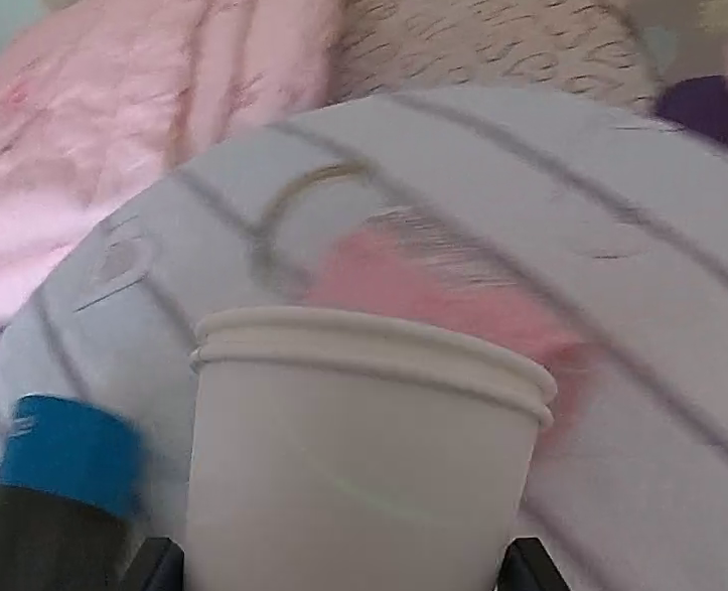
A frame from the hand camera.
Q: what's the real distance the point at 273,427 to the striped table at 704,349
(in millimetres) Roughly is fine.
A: Just about 193 mm.
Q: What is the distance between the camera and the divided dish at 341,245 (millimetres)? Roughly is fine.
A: I can't see the divided dish here.
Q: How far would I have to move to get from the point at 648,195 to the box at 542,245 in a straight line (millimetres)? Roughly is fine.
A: I'd need a view that shows the box, and this one doesn't.
